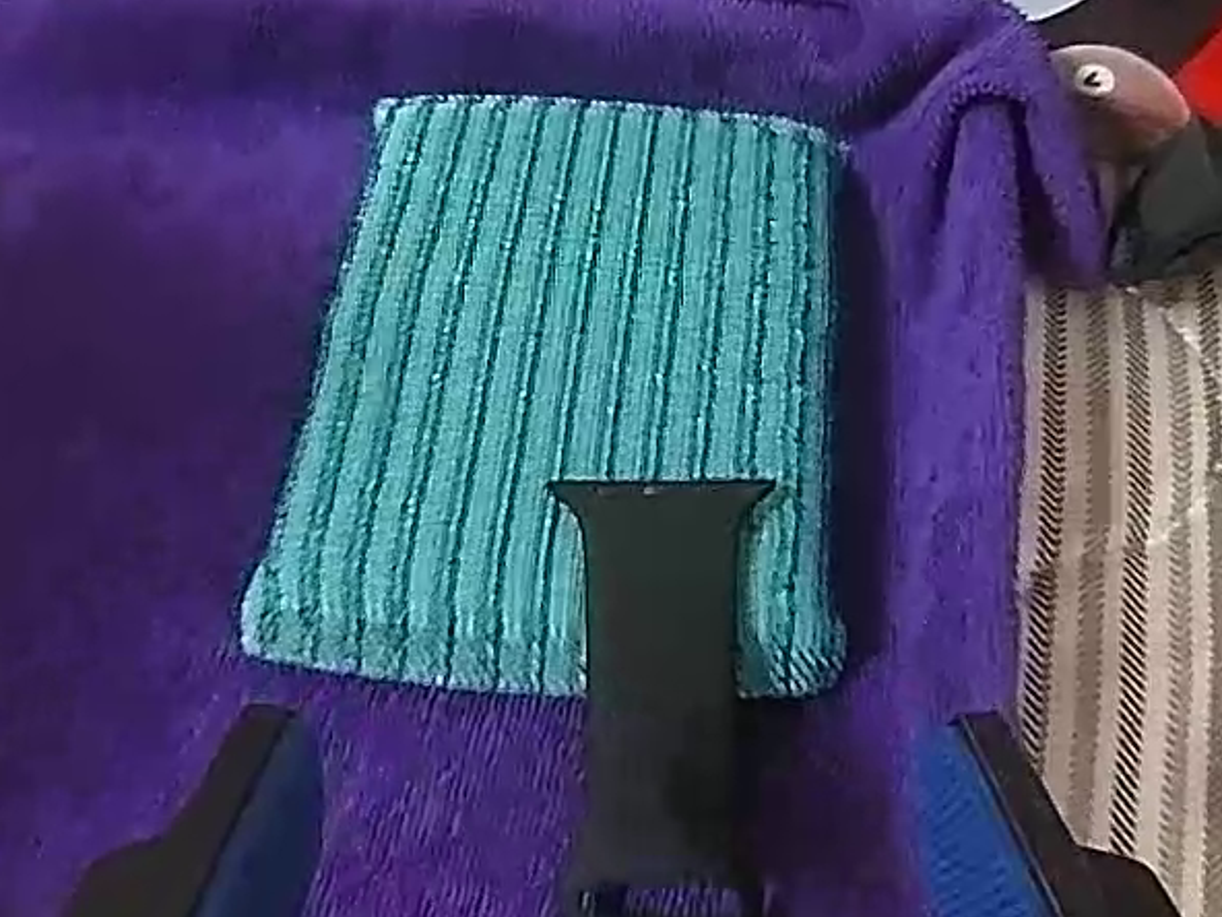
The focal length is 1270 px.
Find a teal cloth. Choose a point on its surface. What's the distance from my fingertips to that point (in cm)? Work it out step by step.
Where the fingertips would meet: pixel (633, 758), depth: about 12.9 cm
Teal cloth: pixel (568, 286), depth: about 20.8 cm
Ahead = object depth - fingertip depth = 20.8 - 12.9 = 7.9 cm
Right of the fingertips: about -1.0 cm
Down from the fingertips: about -5.7 cm
Straight-line distance = sqrt(ahead^2 + right^2 + down^2) = sqrt(7.9^2 + (-1.0)^2 + (-5.7)^2) = 9.8 cm
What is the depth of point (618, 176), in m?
0.22
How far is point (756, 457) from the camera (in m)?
0.19
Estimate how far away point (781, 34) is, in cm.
22.8
